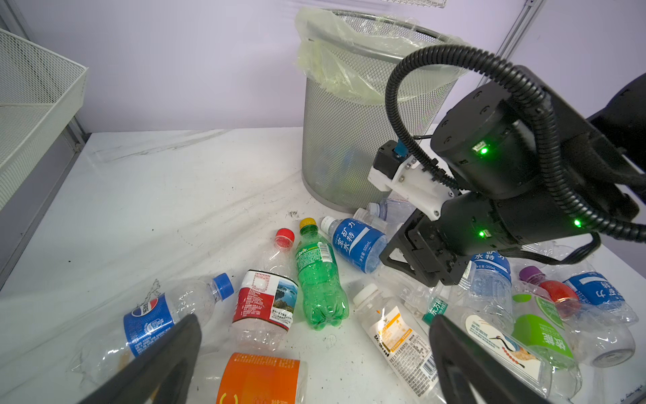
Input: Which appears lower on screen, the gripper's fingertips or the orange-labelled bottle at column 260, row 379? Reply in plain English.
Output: The orange-labelled bottle at column 260, row 379 is lower in the 2D image.
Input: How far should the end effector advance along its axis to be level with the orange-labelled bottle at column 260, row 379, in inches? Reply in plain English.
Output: Along the gripper's pointing direction, the orange-labelled bottle at column 260, row 379 lies ahead of the fingertips by 2.7 inches.
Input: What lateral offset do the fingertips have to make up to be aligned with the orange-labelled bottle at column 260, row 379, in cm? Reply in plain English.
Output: The horizontal offset in the image from the tool tip to the orange-labelled bottle at column 260, row 379 is 5.6 centimeters left.
